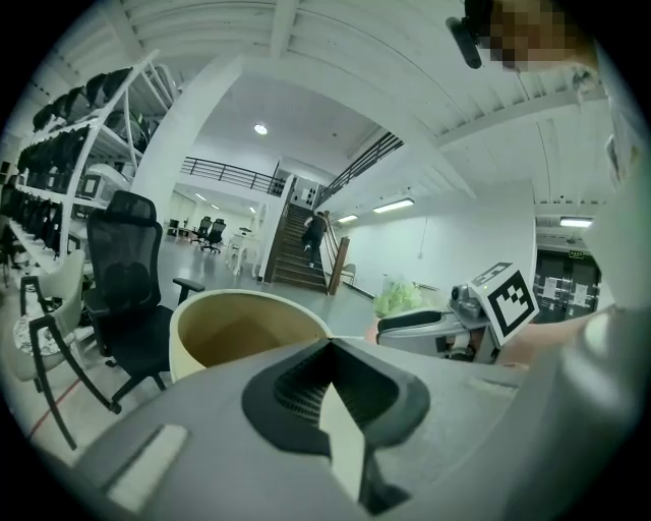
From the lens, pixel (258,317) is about 23.1 cm away.
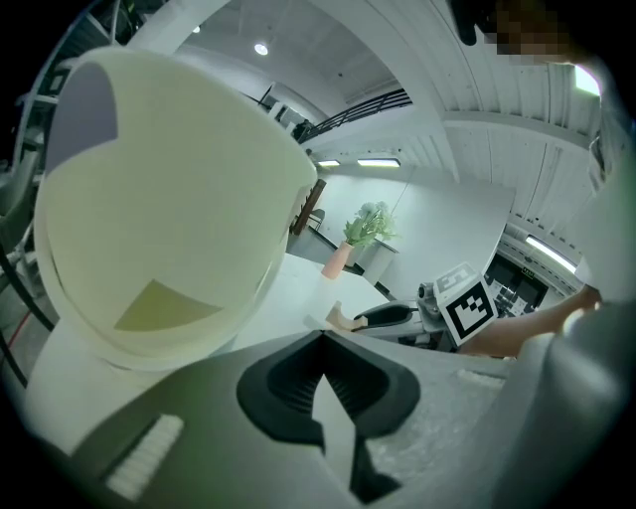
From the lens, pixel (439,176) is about 207.3 cm away.
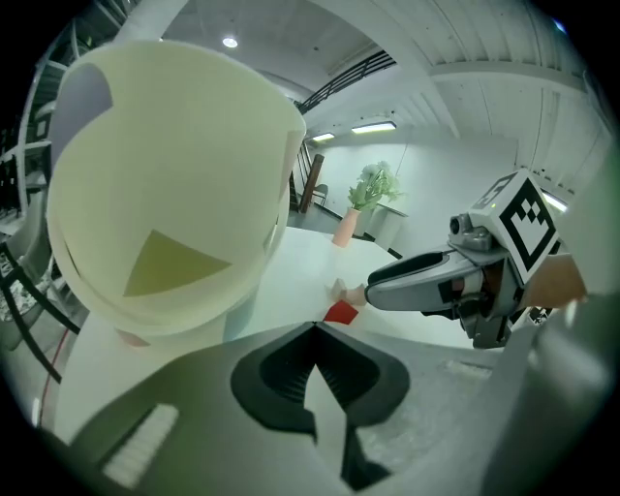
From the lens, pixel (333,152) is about 380.3 cm away.
